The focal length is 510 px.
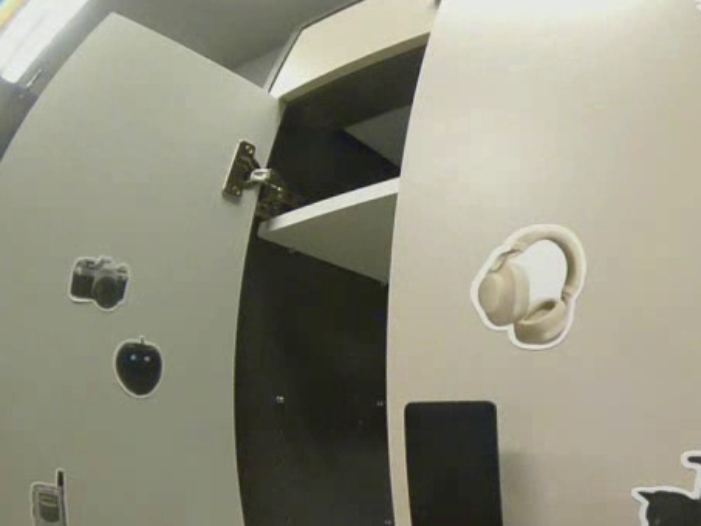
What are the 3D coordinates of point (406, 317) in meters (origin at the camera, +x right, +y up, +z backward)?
(0.029, -0.032, -0.253)

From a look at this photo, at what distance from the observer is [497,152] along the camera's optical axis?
258 mm

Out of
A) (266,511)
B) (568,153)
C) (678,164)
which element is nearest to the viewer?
(678,164)

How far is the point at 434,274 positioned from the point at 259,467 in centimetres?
28.6

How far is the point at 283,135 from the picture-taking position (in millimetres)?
501

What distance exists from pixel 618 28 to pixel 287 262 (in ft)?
1.206

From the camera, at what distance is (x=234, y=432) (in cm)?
40.2

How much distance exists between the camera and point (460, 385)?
222 mm

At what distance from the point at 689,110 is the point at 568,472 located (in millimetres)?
213

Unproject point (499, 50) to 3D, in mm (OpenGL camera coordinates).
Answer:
(79, 163, -295)

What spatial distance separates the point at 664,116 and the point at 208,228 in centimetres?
35.3

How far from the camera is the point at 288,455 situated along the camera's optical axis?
1.468 ft

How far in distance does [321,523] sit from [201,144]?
16.55 inches

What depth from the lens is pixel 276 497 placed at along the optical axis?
418 mm

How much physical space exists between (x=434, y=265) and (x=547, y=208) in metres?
0.066

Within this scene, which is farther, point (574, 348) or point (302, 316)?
point (302, 316)

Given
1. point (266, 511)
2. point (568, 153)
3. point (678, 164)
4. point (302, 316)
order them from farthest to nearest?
point (302, 316) > point (266, 511) > point (568, 153) > point (678, 164)

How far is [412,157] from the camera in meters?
0.295

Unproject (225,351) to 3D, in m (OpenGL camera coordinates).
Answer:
(-0.113, -0.077, -0.415)

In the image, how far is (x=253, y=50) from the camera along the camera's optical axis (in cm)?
252.7

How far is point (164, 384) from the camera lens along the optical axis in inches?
14.24

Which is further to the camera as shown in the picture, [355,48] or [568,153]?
[355,48]

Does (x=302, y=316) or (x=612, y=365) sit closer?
(x=612, y=365)
